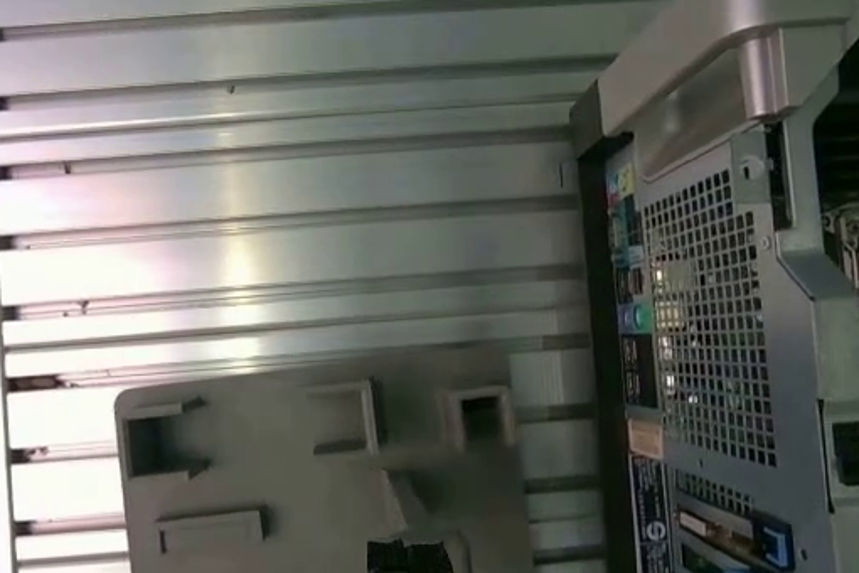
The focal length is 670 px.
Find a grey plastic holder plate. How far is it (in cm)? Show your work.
Position in the image: (263, 477)
Opposite edges: (128, 527), (522, 485)
Apparent size = √((522 - 128)² + (527 - 485)²) = 396 px
Actual size ≈ 21.5 cm
Distance = focal length · actual size / apparent size = 670 · 21.5 / 396 = 36.4 cm
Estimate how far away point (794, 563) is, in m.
0.225
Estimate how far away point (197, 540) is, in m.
0.351
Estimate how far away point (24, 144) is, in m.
0.374
